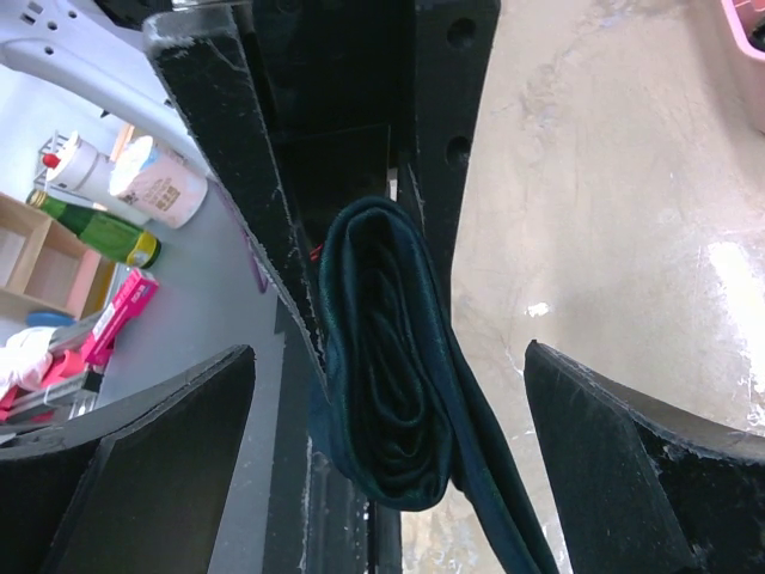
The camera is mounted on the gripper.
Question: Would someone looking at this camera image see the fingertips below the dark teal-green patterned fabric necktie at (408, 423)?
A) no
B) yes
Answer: A) no

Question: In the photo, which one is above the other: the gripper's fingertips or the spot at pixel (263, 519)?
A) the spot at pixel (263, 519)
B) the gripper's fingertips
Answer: B) the gripper's fingertips

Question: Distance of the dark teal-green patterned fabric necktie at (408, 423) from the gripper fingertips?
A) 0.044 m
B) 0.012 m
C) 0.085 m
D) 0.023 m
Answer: D) 0.023 m

